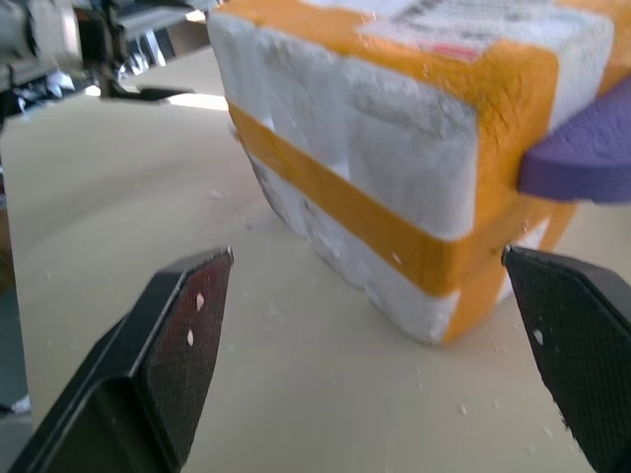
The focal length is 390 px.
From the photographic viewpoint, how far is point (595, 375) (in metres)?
0.068

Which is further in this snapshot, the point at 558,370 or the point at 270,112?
the point at 270,112

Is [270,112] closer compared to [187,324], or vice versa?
[187,324]

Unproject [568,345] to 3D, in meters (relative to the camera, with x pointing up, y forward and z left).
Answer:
(-0.021, 0.075, -0.050)

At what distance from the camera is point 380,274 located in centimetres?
26.3

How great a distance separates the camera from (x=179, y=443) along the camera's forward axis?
68mm

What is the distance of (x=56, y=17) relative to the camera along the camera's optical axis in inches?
14.72

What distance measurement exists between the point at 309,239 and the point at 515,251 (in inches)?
10.41

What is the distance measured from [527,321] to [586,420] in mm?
25

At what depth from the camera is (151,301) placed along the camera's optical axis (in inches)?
2.69

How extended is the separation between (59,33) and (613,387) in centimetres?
48.5

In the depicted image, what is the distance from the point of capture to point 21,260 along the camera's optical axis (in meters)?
0.437

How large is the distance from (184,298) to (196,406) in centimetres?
2.2

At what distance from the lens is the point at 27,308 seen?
38.8 cm

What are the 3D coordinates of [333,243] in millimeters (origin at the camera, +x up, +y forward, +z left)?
(-6, 305, -18)

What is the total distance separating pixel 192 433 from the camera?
73 mm

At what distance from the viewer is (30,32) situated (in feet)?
1.241

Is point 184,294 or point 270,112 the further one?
point 270,112

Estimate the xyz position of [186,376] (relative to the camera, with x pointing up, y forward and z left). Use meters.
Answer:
(-0.026, 0.072, 0.023)

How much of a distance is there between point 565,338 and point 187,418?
0.075 metres

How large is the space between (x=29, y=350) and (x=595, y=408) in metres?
0.429
